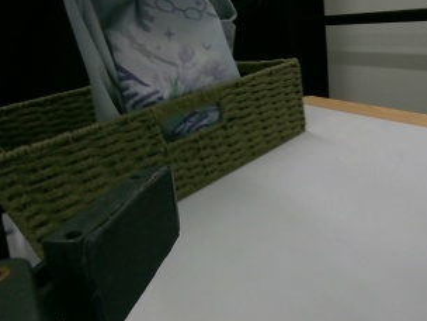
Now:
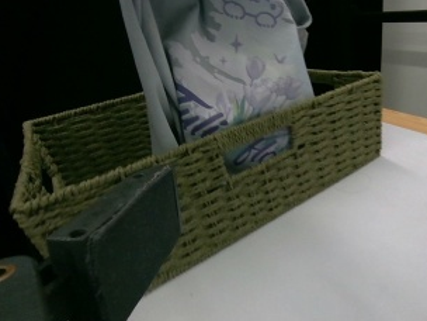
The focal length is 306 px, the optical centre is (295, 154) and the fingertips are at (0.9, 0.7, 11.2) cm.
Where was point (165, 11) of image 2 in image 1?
[104, 6]
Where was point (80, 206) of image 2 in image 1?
[34, 163]
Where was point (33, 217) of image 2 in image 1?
out of view
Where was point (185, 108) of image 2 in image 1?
[125, 85]
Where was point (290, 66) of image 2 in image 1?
[215, 52]
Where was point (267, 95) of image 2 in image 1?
[197, 75]
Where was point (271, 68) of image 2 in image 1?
[200, 53]
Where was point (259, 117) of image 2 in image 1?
[190, 94]
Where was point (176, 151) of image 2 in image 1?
[117, 120]
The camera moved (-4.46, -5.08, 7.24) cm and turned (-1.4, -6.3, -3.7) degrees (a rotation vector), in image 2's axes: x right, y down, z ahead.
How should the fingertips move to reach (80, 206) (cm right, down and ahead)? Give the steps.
Match in image 1: (34, 163)
Lens distortion: small
Without the rotation = (34, 163) rotated by (1.4, 6.3, 3.7) degrees = (87, 141)
Disparity in y = 141 - 206 = -65 px
Pixels from centre = 141 - 154 = -13 px
Depth = (focal length · move down - pixels from centre · move ahead) / disparity = (306 · (-5.08) - (-13) · 7.24) / (-65) = (-1554.48 - (-94.12)) / (-65) = -1460.36 / (-65) = 22.5 cm
Right of the camera ≈ -16.0 cm
Down from the camera ≈ 3.8 cm
Offset = (right, down, depth) - fingertips = (-16.0, 3.8, 22.5) - (0.9, 0.7, 11.2) = (-16.9, 3.1, 11.3) cm
Between the fingers? no
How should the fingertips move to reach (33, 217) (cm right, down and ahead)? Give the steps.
Match in image 1: out of view, so can't triangulate
Depth by eye ≈ 20.8 cm
Right of the camera ≈ -18.1 cm
Down from the camera ≈ 4.3 cm
Offset = (right, down, depth) - fingertips = (-18.1, 4.3, 20.8) - (0.9, 0.7, 11.2) = (-19.0, 3.6, 9.6) cm
Between the fingers? no
